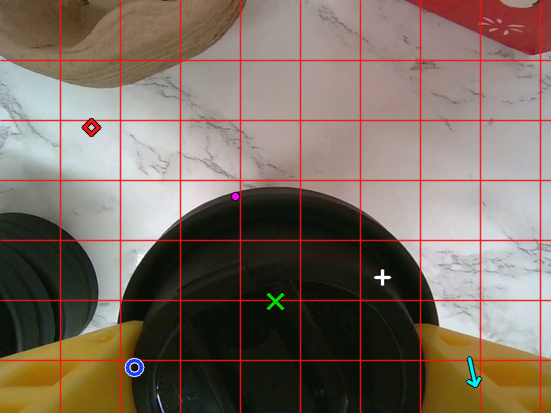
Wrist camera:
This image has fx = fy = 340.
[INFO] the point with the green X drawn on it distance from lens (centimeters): 8
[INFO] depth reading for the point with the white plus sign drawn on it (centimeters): 9
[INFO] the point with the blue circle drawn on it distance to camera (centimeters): 8
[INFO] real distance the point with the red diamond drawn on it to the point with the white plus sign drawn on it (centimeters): 17
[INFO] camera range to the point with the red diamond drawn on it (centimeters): 19
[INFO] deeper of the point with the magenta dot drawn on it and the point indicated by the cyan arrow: point with the magenta dot drawn on it
